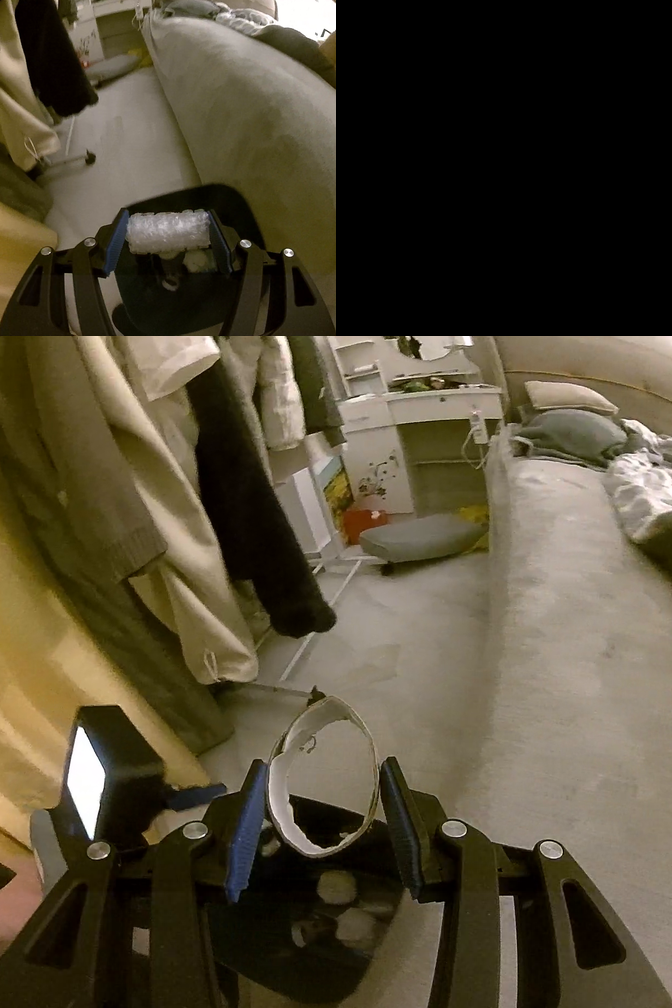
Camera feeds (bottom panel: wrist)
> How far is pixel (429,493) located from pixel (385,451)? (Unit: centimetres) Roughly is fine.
About 32 centimetres apart.
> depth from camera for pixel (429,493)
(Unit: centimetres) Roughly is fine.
Pixel (429,493) sits about 143 centimetres away.
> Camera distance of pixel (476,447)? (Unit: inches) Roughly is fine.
That's 44 inches.
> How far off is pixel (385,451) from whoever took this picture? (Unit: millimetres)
1237 millimetres or so.
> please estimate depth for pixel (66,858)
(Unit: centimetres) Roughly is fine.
About 11 centimetres.
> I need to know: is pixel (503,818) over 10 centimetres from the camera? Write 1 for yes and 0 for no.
1
